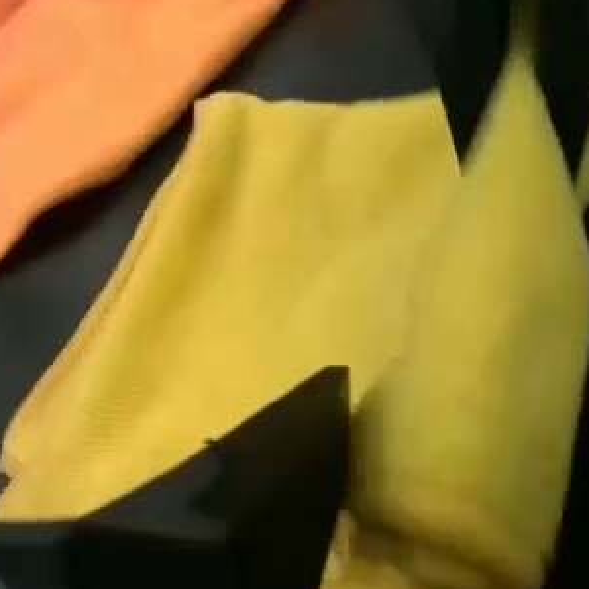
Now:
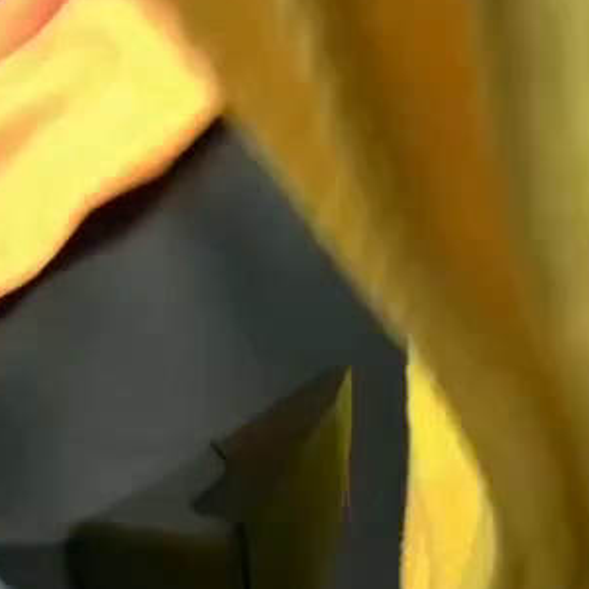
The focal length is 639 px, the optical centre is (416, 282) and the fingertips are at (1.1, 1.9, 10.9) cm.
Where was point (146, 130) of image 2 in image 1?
[107, 127]
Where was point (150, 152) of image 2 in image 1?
[108, 152]
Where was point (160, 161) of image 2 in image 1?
[117, 163]
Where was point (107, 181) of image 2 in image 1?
[62, 180]
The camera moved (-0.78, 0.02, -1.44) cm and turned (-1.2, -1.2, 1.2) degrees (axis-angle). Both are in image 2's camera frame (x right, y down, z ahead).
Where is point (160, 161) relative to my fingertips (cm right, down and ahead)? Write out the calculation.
In image 1: (117, 163)
Lens distortion: small
With the camera's turn undone = (117, 163) rotated by (1.2, 1.2, -1.2) degrees = (129, 156)
Disparity in x = 129 - 160 = -31 px
Pixels from centre = 129 - 416 = -287 px
Depth = (focal length * move right - pixels from centre * move ahead) / disparity = (639 * (-0.78) - (-287) * (-1.44)) / (-31) = (-498.42 - 413.28) / (-31) = -911.7 / (-31) = 29.4 cm
Right of the camera = (x - centre x) * depth / focal length = (160 - 416) * 29.4 / 639 = -11.8 cm
Down from the camera = (y - centre y) * depth / focal length = (161 - 282) * 29.4 / 639 = -5.6 cm
From the fingertips = (right, down, depth) - fingertips = (-11.8, -5.6, 29.4) - (1.1, 1.9, 10.9) = (-12.9, -7.5, 18.5) cm
Between the fingers? no
